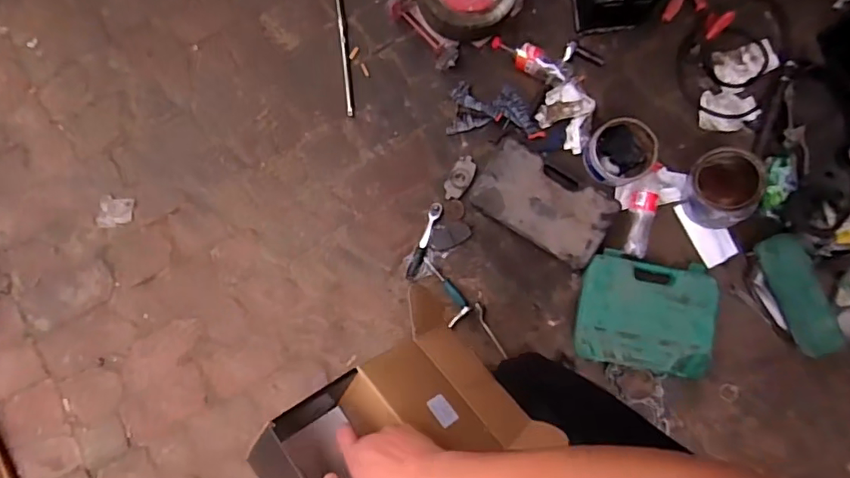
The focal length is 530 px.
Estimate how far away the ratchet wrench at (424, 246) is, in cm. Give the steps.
Edge pixels: (439, 202), (409, 280)
Actual size across the line of sight ≈ 20.7 cm
Apparent size = √((439 − 409)² + (280 − 202)²) = 84 px
Depth = focal length × actual size ÷ apparent size = 530 × 20.7 ÷ 84 = 130.6 cm
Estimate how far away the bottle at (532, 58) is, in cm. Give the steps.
Edge pixels: (492, 38), (571, 77)
Actual size across the line of sight ≈ 21.3 cm
Apparent size = √((571 − 492)² + (77 − 38)²) = 88 px
Depth = focal length × actual size ÷ apparent size = 530 × 21.3 ÷ 88 = 128.3 cm
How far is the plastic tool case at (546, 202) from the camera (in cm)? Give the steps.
Edge pixels: (483, 167), (603, 240)
Actual size across the line of sight ≈ 34.0 cm
Apparent size = √((603 − 483)² + (240 − 167)²) = 140 px
Depth = focal length × actual size ÷ apparent size = 530 × 34.0 ÷ 140 = 128.7 cm
